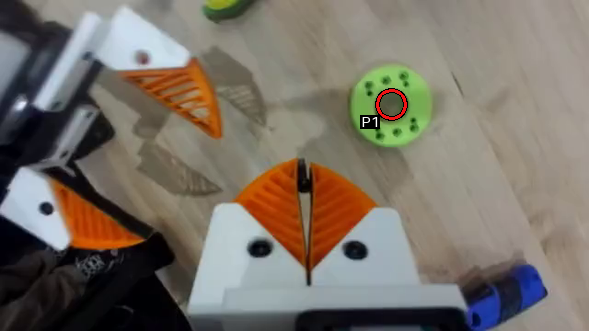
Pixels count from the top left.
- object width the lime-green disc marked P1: 8.7 cm
